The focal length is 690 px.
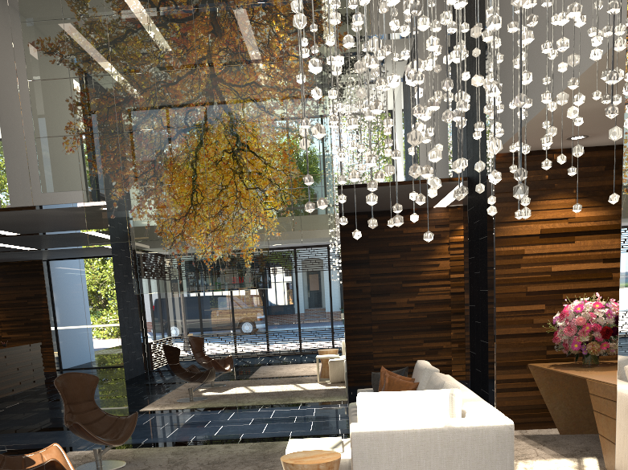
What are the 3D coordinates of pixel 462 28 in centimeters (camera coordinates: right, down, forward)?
(54, -72, 284)

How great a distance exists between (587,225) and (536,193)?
23.7 inches

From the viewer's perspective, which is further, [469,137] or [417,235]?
[417,235]

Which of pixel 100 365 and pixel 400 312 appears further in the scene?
pixel 100 365

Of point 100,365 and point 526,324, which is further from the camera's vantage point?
point 100,365

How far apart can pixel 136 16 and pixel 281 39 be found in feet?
4.96

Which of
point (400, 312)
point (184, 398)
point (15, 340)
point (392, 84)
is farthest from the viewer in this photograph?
point (15, 340)

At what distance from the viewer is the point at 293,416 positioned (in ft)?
27.9

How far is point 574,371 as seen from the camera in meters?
6.02

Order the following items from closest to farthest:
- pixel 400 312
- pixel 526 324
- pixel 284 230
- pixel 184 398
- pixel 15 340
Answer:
pixel 526 324 → pixel 284 230 → pixel 184 398 → pixel 400 312 → pixel 15 340

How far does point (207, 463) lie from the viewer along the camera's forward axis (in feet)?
20.6

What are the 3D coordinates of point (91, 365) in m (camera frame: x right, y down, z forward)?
(-5.80, 3.30, 17.76)

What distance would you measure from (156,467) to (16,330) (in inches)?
505

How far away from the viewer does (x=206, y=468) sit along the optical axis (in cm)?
609

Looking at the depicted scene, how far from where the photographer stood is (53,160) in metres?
7.91

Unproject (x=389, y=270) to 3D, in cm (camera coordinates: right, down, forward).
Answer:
(122, 57, 1152)

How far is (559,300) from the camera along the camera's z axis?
282 inches

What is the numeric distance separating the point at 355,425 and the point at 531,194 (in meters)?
3.81

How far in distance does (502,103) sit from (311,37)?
2.16 meters

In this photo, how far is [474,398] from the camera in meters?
5.17

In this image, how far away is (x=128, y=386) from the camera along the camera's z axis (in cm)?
861

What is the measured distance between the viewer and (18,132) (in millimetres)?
8901

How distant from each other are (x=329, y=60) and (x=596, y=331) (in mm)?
4415
